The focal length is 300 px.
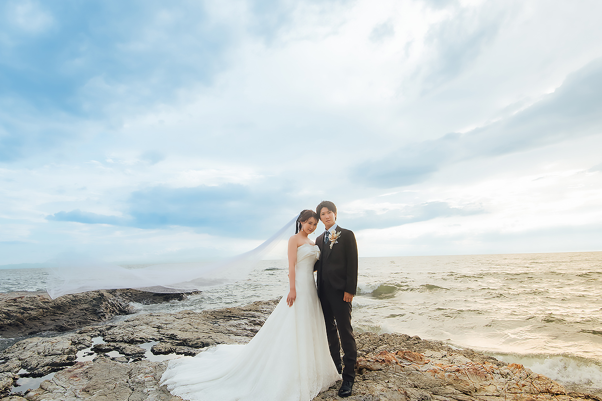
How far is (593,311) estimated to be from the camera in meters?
10.2

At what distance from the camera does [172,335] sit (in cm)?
670

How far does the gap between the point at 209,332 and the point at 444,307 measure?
29.5ft

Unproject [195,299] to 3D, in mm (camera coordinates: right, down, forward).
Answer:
(-5362, 5059, 15037)

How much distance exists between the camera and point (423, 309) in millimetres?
11700

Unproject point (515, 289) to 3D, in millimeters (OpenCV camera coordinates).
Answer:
(10769, 4569, 15641)

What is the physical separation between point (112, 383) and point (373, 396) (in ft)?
11.7

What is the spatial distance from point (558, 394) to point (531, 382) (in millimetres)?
297

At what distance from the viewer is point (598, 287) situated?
15.5 m

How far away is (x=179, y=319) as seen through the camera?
8.30 meters

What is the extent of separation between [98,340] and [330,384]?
5.27 meters

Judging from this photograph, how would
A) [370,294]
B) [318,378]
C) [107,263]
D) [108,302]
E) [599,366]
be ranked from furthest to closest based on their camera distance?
[370,294], [108,302], [107,263], [599,366], [318,378]

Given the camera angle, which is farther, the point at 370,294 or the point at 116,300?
the point at 370,294

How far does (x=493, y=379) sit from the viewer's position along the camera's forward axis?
4.31m

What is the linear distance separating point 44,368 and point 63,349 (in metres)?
0.82

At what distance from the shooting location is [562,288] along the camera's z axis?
1578cm

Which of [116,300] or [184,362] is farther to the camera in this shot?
[116,300]

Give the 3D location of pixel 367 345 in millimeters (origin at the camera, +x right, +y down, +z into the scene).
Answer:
(1308, 2930, 6123)

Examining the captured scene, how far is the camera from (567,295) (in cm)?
1346

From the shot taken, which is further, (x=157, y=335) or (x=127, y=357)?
(x=157, y=335)

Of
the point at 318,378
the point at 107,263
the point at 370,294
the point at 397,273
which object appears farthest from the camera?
the point at 397,273

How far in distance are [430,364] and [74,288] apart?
797 cm

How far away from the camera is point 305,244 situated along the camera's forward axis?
4.29 metres
